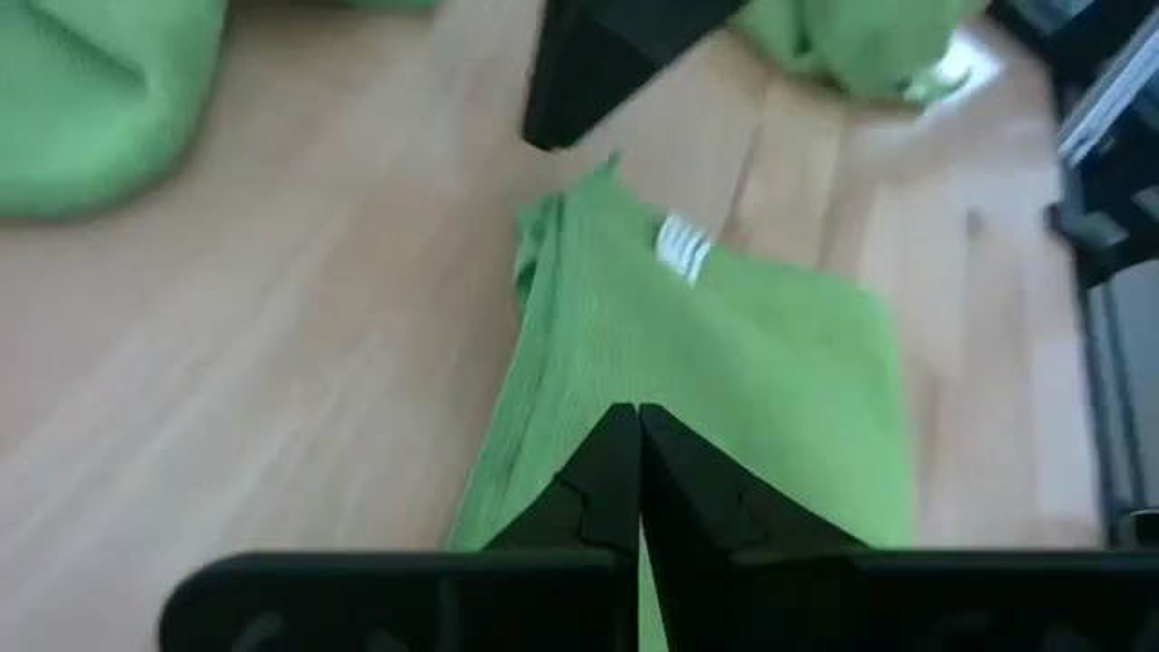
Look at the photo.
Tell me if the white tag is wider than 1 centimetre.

Yes

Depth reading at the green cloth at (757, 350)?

22 centimetres

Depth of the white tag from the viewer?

22 centimetres

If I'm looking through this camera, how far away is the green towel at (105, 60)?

15 centimetres

